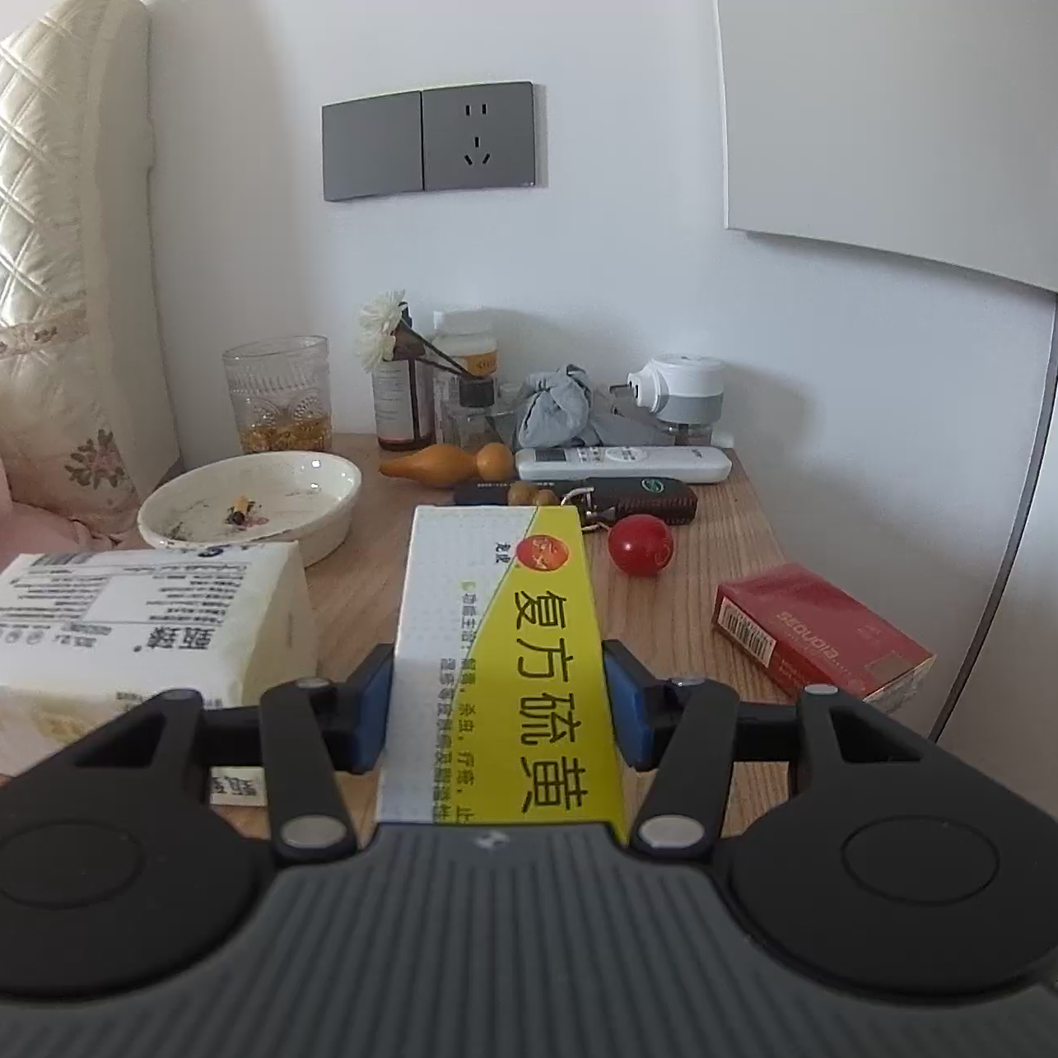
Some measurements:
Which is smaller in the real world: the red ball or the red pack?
red ball
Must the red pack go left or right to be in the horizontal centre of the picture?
left
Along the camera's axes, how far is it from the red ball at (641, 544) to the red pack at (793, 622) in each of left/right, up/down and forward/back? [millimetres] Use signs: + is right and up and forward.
[45, -27, -67]
